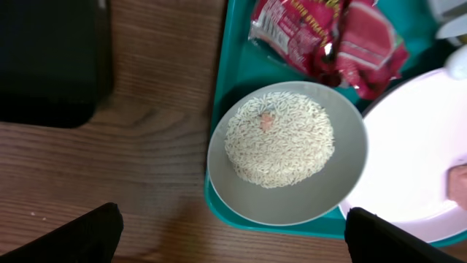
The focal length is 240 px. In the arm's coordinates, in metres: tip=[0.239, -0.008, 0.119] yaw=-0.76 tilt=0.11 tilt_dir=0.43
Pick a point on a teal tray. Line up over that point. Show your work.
Teal tray: at (250, 71)
Going straight down, the gripper lands at: (227, 127)
Gap right in the picture ≈ 0.019 m
Gap up in the picture ≈ 0.043 m
Picture right, in the arm's axes = (cos(yaw), sin(yaw)) = (cos(-0.76), sin(-0.76)) = (0.725, -0.689)
Picture up, in the arm's axes = (-sin(yaw), cos(yaw)) = (0.689, 0.725)
Move = gap right * picture right + gap up * picture up = 0.019 * (0.725, -0.689) + 0.043 * (0.689, 0.725) = (0.043, 0.018) m
Goal = tip + move = (0.239, -0.008) + (0.043, 0.018) = (0.282, 0.010) m
Distance to move = sqrt(0.043^2 + 0.018^2) = 0.047 m
Lined up before the move (within 0.02 m)? 0.047 >= 0.02, so no
